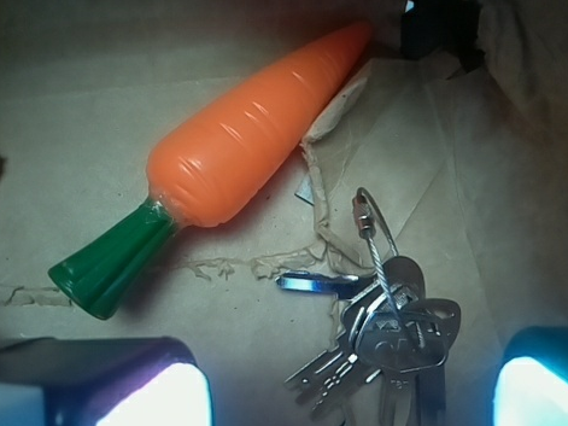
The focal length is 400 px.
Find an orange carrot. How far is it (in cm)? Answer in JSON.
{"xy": [211, 164], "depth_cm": 10.1}
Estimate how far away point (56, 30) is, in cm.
11.6
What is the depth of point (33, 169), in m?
0.113
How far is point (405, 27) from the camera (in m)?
0.142
